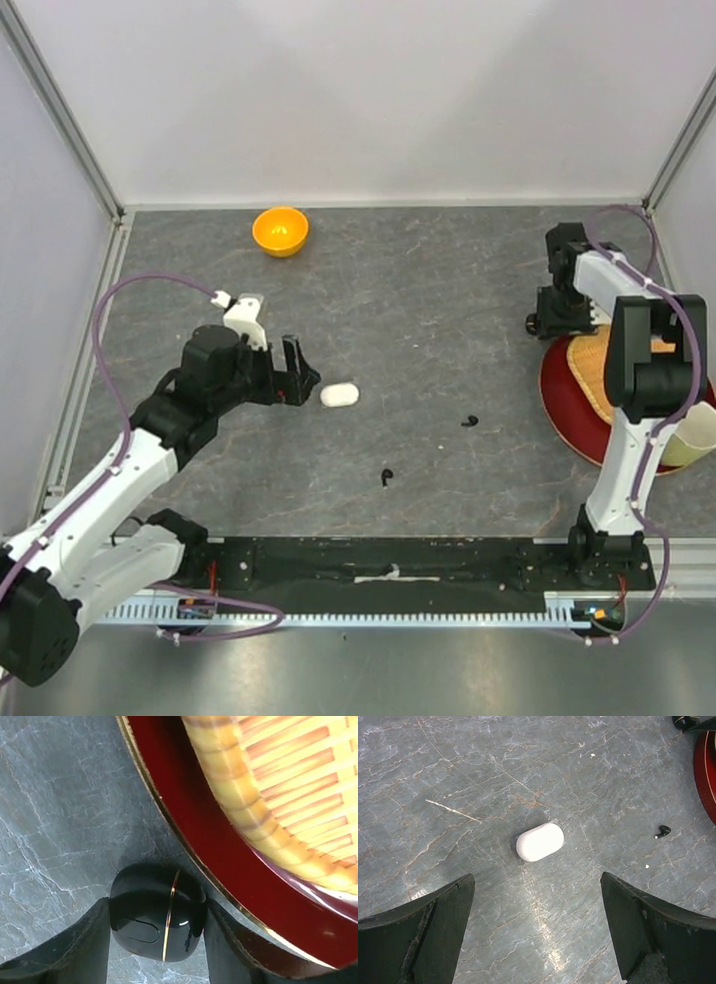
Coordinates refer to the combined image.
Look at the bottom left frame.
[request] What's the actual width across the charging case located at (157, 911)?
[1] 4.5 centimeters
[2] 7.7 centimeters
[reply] 1
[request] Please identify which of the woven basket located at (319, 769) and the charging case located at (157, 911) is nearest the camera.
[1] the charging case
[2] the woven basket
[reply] 2
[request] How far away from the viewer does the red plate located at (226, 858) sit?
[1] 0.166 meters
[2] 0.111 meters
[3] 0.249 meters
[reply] 2
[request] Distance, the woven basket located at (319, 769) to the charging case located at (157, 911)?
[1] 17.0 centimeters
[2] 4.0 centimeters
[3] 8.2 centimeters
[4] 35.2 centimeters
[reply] 3
